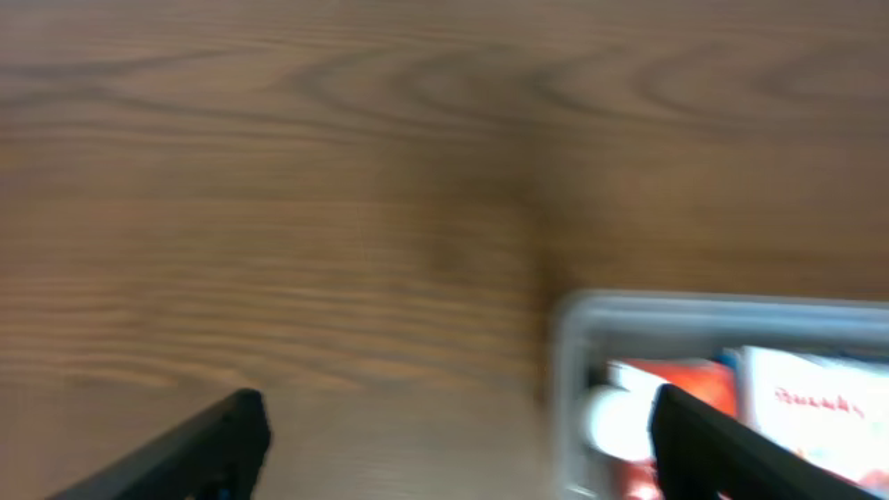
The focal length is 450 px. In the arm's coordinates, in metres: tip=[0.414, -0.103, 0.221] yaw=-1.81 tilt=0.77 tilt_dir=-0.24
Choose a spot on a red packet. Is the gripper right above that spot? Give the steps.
Red packet: pixel (709, 381)
Going straight down, the gripper lands at: (445, 400)
Error right in the picture ≈ 0.164 m
Error up in the picture ≈ 0.013 m
Picture right, in the arm's axes = (cos(yaw), sin(yaw)) = (cos(-1.81), sin(-1.81)) = (-0.237, -0.972)
Picture up, in the arm's axes = (-sin(yaw), cos(yaw)) = (0.972, -0.237)
Move = error right × picture right + error up × picture up = 0.164 × (-0.237, -0.972) + 0.013 × (0.972, -0.237) = (-0.026, -0.162) m
Target = tip + move = (0.414, -0.103) + (-0.026, -0.162) = (0.388, -0.265) m
Length of the move = √((-0.026)² + (-0.162)²) = 0.164 m
Lined up (within 0.02 m)? 0.164 ≥ 0.02, so no
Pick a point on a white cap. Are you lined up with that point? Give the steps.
White cap: pixel (611, 420)
Going straight down, the gripper lands at: (445, 400)
Error right in the picture ≈ 0.101 m
Error up in the picture ≈ -0.010 m
Picture right, in the arm's axes = (cos(yaw), sin(yaw)) = (cos(-1.81), sin(-1.81)) = (-0.237, -0.972)
Picture up, in the arm's axes = (-sin(yaw), cos(yaw)) = (0.972, -0.237)
Move = error right × picture right + error up × picture up = 0.101 × (-0.237, -0.972) + (-0.010) × (0.972, -0.237) = (-0.034, -0.096) m
Target = tip + move = (0.414, -0.103) + (-0.034, -0.096) = (0.380, -0.199) m
Length of the move = √((-0.034)² + (-0.096)²) = 0.102 m
Lined up (within 0.02 m)? 0.102 ≥ 0.02, so no
